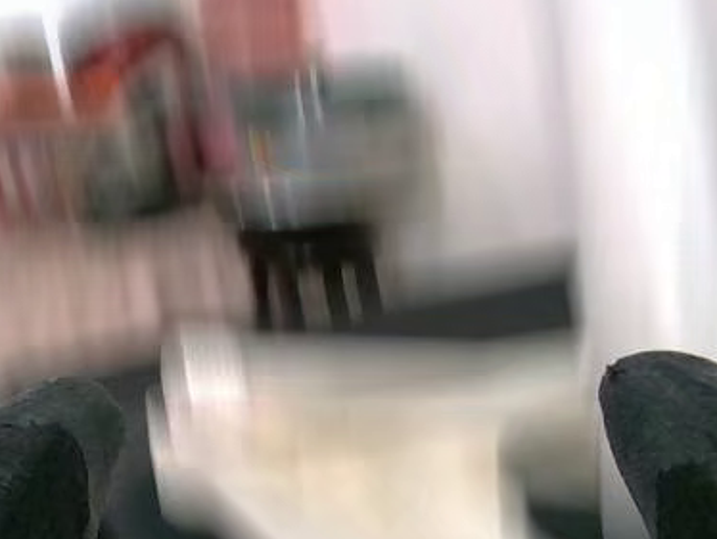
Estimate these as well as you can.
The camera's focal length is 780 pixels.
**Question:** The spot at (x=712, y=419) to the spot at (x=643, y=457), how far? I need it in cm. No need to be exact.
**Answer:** 1

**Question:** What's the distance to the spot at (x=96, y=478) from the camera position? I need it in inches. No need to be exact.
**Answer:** 3

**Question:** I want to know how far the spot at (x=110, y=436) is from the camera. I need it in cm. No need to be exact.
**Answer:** 9

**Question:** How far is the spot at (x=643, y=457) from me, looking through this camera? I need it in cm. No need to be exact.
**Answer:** 8

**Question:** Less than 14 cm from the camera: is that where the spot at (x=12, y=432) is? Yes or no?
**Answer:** Yes.

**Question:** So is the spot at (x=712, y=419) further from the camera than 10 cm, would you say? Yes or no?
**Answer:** No.

